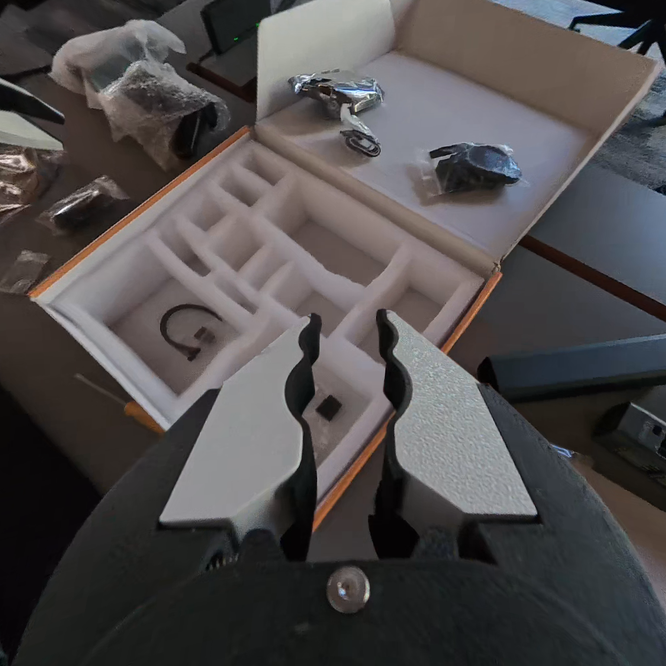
Weighing the spot at pixel <647, 405> against the spot at pixel <236, 157> for camera distance, the nearer is the spot at pixel <647, 405>.
In terms of distance to the camera, between the spot at pixel <395, 437> and the spot at pixel <400, 231> the larger belongs to the spot at pixel <400, 231>.
In this image, the depth of the spot at pixel <89, 510> is roughly 33 centimeters.
